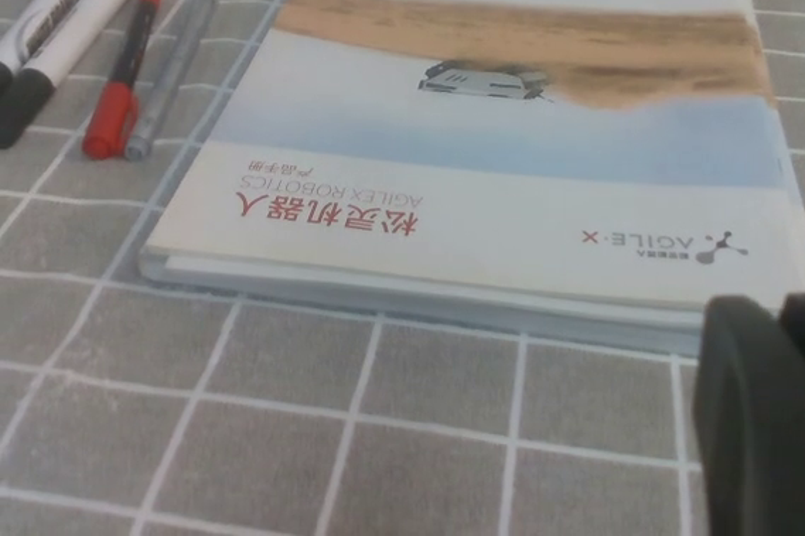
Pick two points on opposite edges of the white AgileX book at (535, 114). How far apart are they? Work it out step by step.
Real size ≈ 21.5 cm
Edges: (245, 74), (786, 149)
Apparent size = √((786 − 245)² + (149 − 74)²) = 546 px
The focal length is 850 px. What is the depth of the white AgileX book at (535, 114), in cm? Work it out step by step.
Distance = focal length × real size ÷ apparent size = 850 × 21.5 ÷ 546 = 33.5 cm
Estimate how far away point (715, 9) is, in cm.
39.4
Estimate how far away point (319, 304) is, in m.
0.285
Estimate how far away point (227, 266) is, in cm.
27.7
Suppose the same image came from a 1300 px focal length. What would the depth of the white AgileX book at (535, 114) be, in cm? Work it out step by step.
Distance = focal length × real size ÷ apparent size = 1300 × 21.5 ÷ 546 = 51.2 cm
